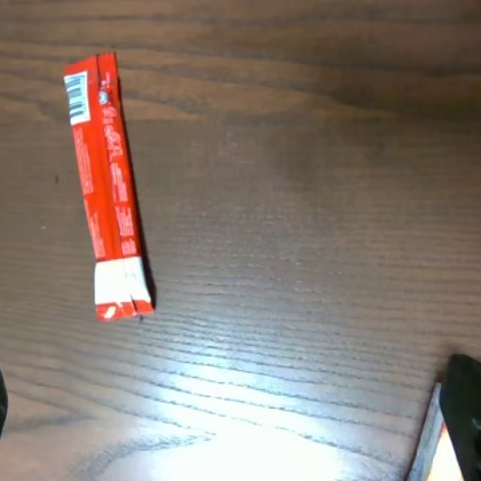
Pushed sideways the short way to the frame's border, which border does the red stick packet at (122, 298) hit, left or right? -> left
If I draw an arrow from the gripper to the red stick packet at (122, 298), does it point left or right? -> left
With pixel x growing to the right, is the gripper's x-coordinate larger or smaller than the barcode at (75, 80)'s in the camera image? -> larger
